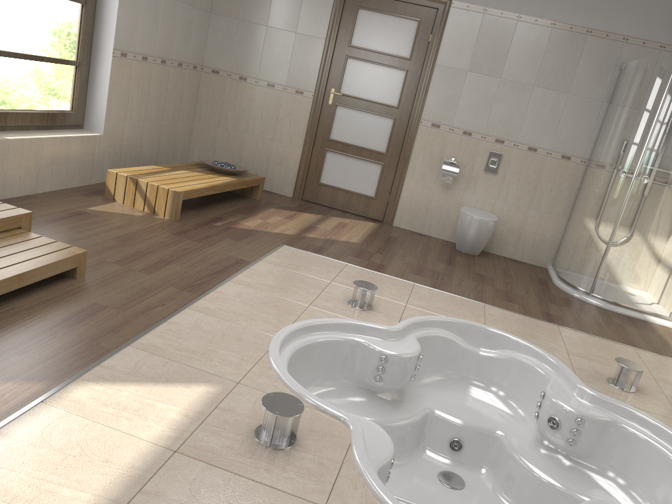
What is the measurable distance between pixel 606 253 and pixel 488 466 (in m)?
2.23

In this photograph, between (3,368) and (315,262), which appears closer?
(3,368)

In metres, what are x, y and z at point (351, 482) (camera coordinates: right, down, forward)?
(0.05, 0.75, 1.89)

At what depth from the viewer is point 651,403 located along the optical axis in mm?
3043

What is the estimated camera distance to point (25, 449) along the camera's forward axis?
5.56ft

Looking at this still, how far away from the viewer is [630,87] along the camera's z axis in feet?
14.9

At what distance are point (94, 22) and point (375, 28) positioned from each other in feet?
8.06

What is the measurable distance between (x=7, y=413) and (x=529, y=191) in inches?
185

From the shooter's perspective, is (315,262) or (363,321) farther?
(315,262)

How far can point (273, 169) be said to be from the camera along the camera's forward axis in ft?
19.6

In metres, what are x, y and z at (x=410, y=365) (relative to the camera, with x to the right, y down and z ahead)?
(0.40, 0.60, 3.09)

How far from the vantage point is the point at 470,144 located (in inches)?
215

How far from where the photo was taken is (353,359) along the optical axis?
123 inches

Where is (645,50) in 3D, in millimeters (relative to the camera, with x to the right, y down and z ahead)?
(2630, -1715, 4947)

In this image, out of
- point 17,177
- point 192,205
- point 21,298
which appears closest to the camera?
point 21,298

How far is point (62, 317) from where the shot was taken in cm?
249

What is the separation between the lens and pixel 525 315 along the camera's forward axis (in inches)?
156

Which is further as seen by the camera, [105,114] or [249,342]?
[105,114]

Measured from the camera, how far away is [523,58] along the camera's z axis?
518cm

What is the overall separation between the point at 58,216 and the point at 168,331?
1.65 meters

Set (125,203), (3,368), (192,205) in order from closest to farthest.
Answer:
(3,368), (125,203), (192,205)

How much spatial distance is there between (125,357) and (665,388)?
114 inches

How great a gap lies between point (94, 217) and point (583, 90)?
164 inches
